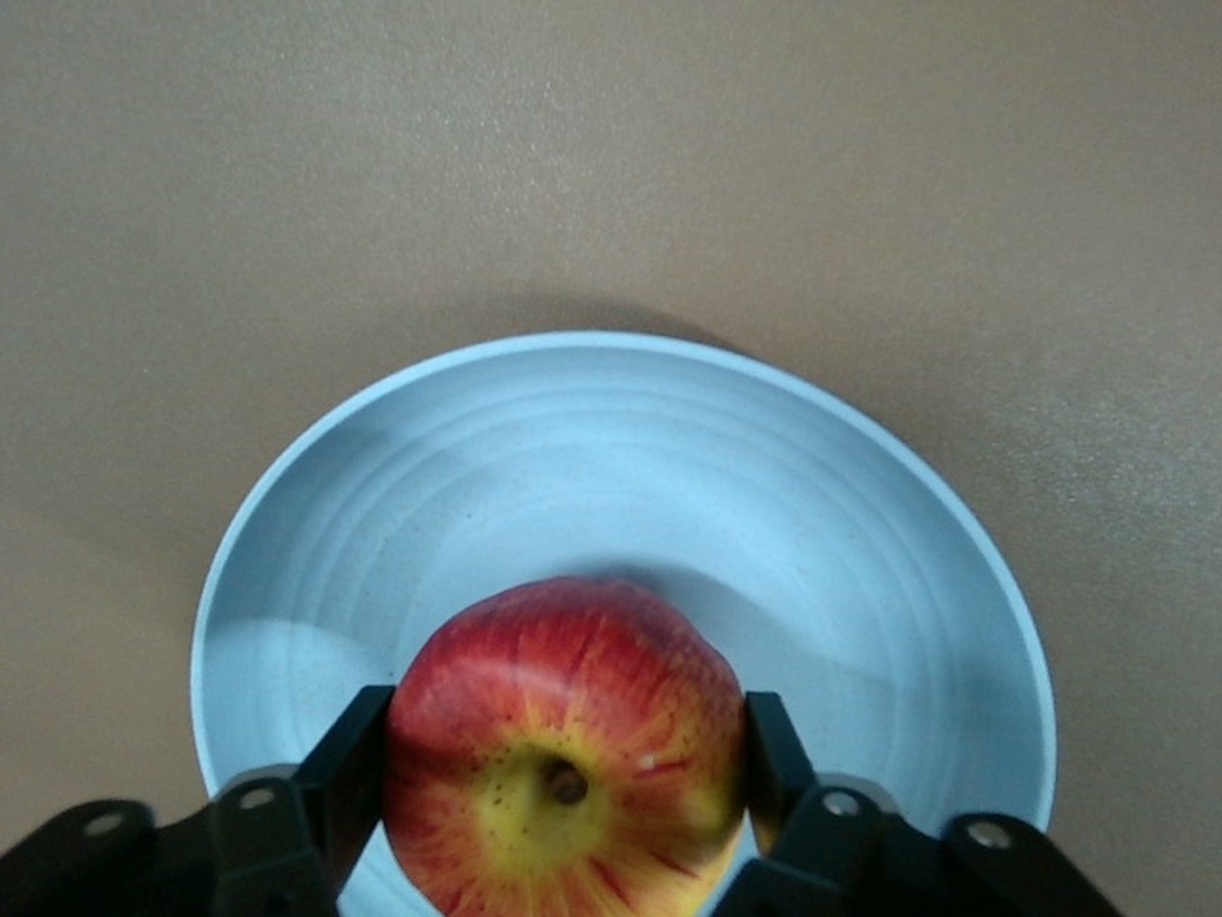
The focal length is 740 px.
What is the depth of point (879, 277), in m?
0.162
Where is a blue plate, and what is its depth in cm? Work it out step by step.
Position in the image: (676, 467)
Edge pixels: (219, 551), (1020, 596)
Size in pixels = √((1020 − 219)² + (596 − 551)²) = 802 px
Real size ≈ 17.3 cm
Distance = focal length × real size ÷ size in pixels = 740 × 17.3 ÷ 802 = 16.0 cm
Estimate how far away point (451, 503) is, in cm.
18.0
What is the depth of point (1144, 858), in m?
0.190
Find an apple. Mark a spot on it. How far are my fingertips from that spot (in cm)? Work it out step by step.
Where the fingertips would meet: at (570, 746), depth ≈ 16.4 cm
Apple: at (566, 717), depth ≈ 12.6 cm
Forward = object depth − fingertip depth = 12.6 − 16.4 = -3.8 cm
Right of the fingertips ≈ 0.2 cm
Down from the fingertips ≈ -1.9 cm
Distance = √(forward² + right² + down²) = √((-3.8)² + 0.2² + (-1.9)²) = 4.3 cm
